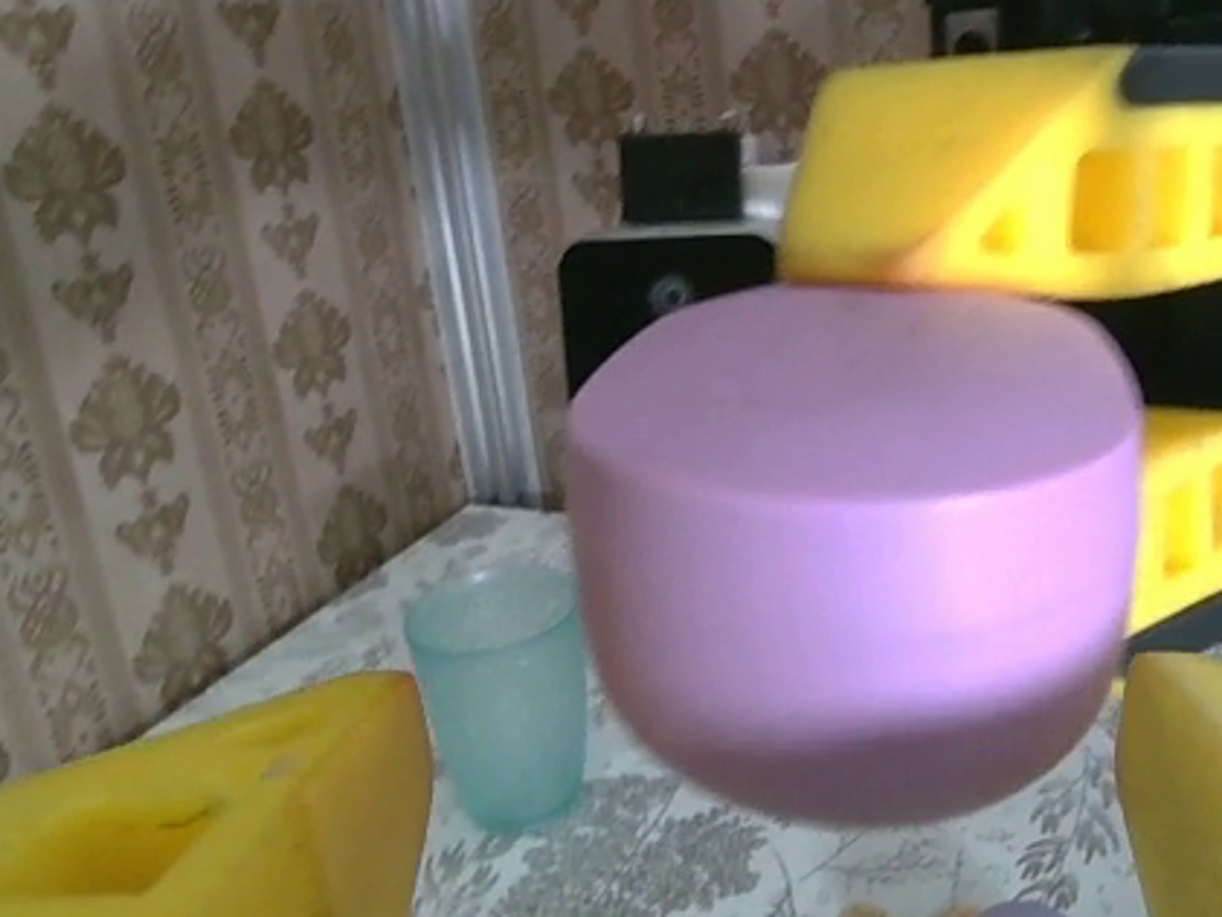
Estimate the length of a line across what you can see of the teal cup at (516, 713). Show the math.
Actual size ≈ 11.5 cm
Edge pixels: (478, 568), (544, 821)
Size in the image = √((544 − 478)² + (821 − 568)²) = 261 px
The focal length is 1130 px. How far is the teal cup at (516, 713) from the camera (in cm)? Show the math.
Distance = focal length × actual size ÷ size in the image = 1130 × 11.5 ÷ 261 = 49.8 cm
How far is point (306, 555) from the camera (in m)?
0.73
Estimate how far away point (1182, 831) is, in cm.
7.6
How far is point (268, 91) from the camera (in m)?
0.70
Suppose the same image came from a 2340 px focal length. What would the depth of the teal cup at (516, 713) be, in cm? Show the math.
Distance = focal length × actual size ÷ size in the image = 2340 × 11.5 ÷ 261 = 103.1 cm
